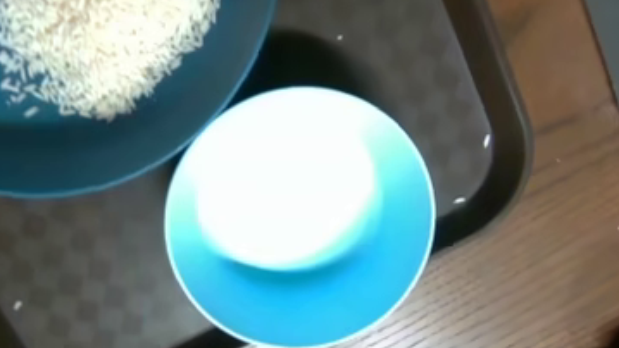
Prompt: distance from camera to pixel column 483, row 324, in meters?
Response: 0.325

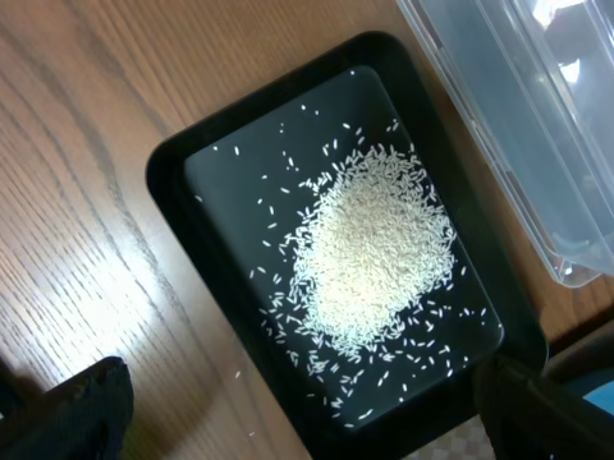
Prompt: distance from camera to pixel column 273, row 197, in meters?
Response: 0.300

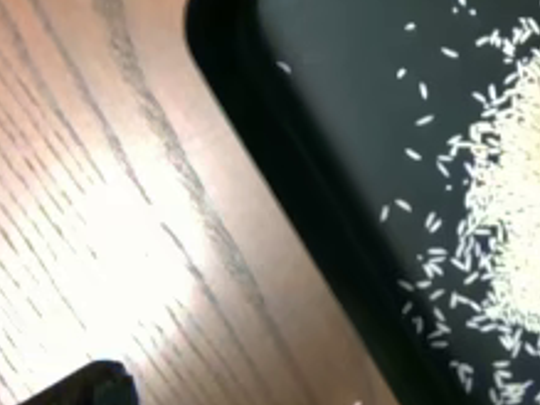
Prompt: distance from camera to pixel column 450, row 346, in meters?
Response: 0.314

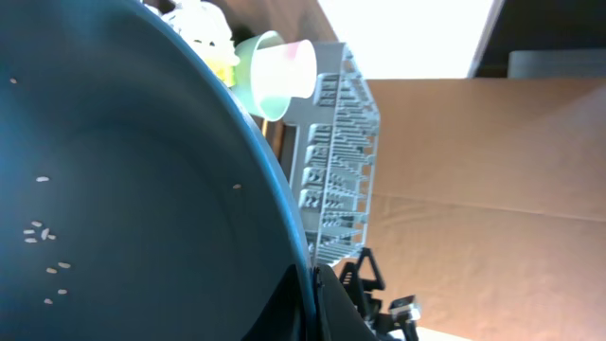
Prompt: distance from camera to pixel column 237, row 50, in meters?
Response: 0.391

